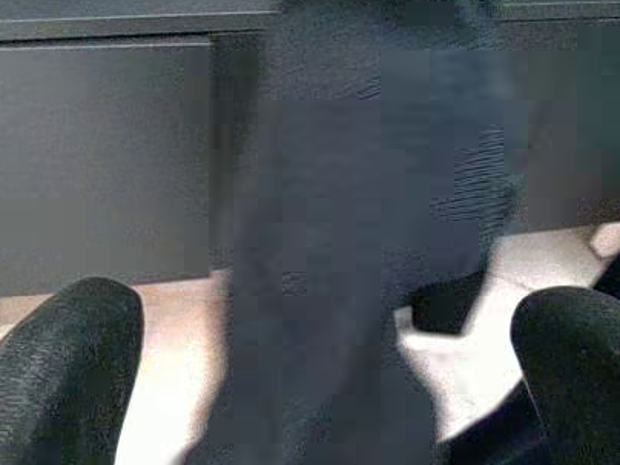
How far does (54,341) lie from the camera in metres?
0.072

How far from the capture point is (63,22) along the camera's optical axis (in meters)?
0.448

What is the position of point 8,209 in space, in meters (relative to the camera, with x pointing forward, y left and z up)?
(0.557, 0.276, 0.021)

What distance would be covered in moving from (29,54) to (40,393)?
45.1 cm

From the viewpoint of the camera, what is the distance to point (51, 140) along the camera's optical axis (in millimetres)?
512

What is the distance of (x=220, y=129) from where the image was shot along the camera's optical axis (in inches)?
21.51

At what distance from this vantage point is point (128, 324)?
0.292 ft

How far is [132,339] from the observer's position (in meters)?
0.091

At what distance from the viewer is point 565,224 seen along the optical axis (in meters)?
0.787

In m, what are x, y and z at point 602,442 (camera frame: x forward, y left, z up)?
(0.077, -0.037, -0.026)

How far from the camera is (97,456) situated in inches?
2.94

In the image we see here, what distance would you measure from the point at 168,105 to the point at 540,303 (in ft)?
1.499

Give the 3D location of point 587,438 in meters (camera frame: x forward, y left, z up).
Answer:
(0.081, -0.036, -0.027)

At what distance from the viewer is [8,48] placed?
0.447 meters

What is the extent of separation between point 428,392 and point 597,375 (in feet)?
0.245
